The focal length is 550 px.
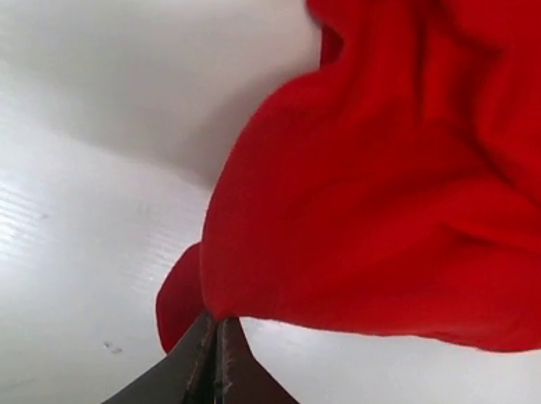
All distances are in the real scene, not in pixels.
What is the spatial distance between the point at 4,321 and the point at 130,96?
106mm

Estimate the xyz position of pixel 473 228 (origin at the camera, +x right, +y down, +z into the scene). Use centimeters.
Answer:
(8.7, 1.2, 23.9)

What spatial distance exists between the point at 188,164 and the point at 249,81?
0.04m

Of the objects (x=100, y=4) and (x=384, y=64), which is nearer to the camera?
(x=100, y=4)

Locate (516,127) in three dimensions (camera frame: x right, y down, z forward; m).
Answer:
(0.102, -0.031, 0.236)

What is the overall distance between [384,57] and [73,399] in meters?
0.20

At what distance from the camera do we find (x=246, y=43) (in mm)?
211

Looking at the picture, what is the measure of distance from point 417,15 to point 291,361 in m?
0.17

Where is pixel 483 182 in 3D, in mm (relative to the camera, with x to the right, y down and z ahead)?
(90, -8, 239)

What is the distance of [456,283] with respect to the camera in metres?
0.25

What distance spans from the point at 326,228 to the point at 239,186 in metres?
0.04

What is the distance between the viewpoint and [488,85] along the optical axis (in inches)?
9.06

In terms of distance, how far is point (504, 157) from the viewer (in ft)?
0.78

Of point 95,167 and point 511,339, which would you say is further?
point 511,339

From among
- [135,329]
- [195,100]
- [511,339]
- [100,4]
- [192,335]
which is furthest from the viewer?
[511,339]

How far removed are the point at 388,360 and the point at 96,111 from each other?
0.20m

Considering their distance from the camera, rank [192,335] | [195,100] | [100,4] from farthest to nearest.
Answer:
[195,100] → [100,4] → [192,335]

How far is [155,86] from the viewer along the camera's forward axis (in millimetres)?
205

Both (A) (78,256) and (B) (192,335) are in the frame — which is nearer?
(B) (192,335)

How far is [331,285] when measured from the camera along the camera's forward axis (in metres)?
0.20

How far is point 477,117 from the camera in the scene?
231 mm

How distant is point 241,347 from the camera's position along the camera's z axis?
0.11m

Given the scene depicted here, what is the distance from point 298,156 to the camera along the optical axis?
0.20 m
